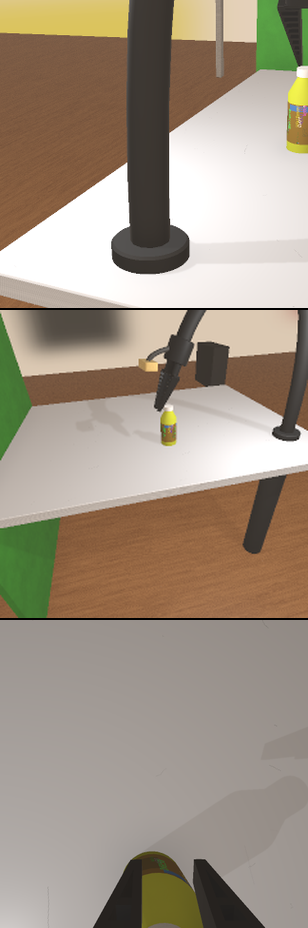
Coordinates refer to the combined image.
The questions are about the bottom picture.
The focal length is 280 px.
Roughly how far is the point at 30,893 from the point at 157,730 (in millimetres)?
188

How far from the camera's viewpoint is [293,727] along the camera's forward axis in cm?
27.2

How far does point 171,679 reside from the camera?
0.271 metres

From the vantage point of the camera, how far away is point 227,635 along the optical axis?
0.279 metres

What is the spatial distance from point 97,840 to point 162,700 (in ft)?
0.473

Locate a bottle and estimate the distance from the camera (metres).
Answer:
(166, 894), 0.148 metres

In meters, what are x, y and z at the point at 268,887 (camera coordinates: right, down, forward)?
(0.102, 0.102, 0.254)

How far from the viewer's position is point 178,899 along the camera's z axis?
14.7cm

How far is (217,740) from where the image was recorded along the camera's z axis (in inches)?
10.50

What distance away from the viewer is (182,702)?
26.9cm

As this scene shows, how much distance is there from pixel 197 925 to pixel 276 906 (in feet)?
0.474

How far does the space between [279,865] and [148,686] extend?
0.672ft

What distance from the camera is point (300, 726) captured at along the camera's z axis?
27.3 centimetres

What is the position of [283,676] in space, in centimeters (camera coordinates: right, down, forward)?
(12.5, -9.5, 27.7)

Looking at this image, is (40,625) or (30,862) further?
(40,625)

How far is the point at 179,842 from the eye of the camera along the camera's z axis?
254 millimetres
